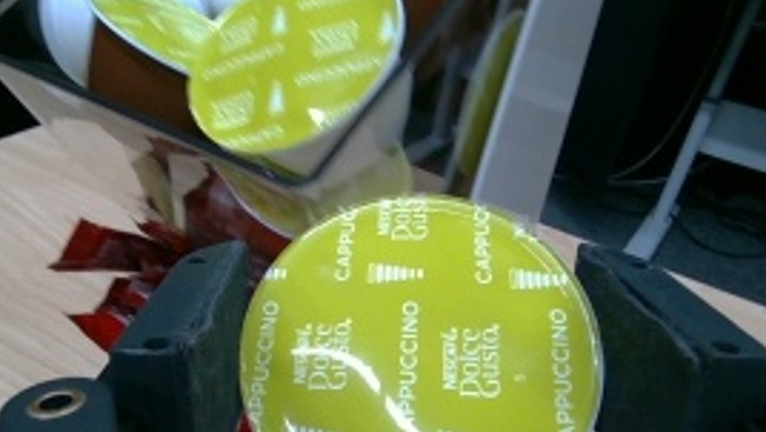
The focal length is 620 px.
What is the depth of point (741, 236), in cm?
186.1
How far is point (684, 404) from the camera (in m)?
0.074
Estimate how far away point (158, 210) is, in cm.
21.6
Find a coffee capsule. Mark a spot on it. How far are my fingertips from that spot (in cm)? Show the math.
Where the fingertips would meet: at (407, 316), depth ≈ 11.2 cm
Coffee capsule: at (418, 361), depth ≈ 8.7 cm
Ahead = object depth − fingertip depth = 8.7 − 11.2 = -2.5 cm
Right of the fingertips ≈ 0.0 cm
Down from the fingertips ≈ 0.5 cm
Straight-line distance = √(ahead² + right² + down²) = √((-2.5)² + 0.0² + 0.5²) = 2.5 cm
